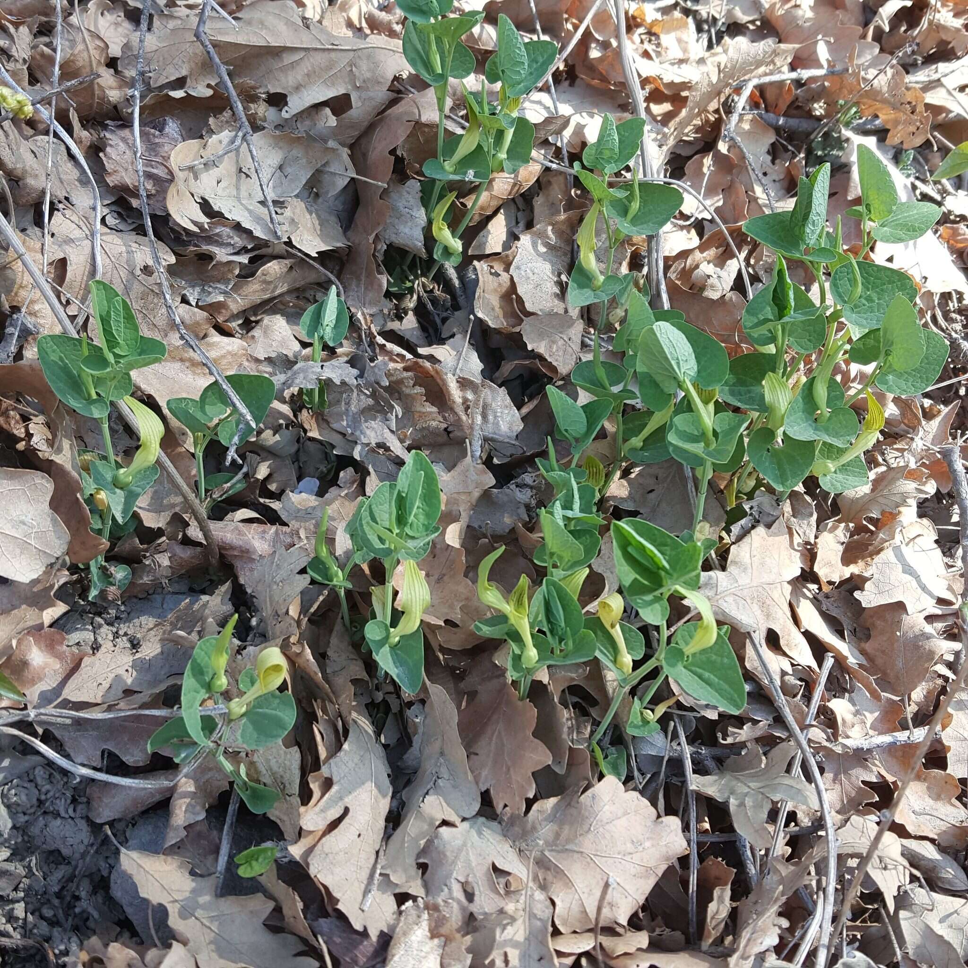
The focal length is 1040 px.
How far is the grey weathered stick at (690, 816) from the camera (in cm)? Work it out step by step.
Edge pixels: (681, 717), (697, 943)
Actual span ≈ 11.1 cm
Apparent span = √((697 − 681)² + (943 − 717)²) = 227 px
Depth = focal length × actual span ÷ apparent span = 1040 × 11.1 ÷ 227 = 50.9 cm
